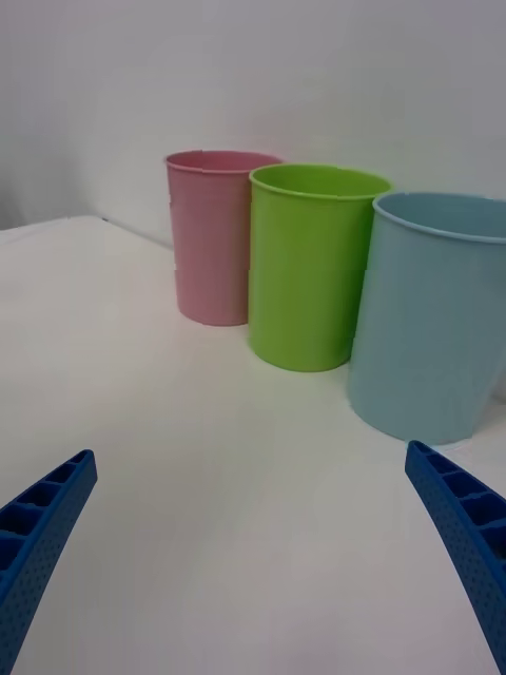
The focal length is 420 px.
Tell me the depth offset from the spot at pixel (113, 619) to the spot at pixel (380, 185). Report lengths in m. 0.209 m
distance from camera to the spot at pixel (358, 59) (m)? 0.478 m
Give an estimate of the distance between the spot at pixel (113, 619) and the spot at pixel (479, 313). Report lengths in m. 0.361 m
